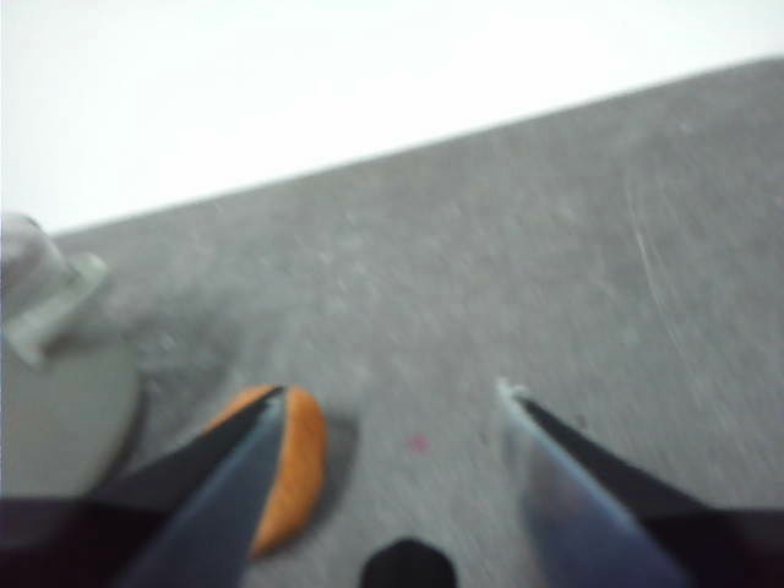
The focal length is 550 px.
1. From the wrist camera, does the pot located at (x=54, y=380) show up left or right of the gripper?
left
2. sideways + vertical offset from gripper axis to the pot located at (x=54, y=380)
left by 187 mm, down by 81 mm
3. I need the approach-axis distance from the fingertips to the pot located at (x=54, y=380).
148 mm
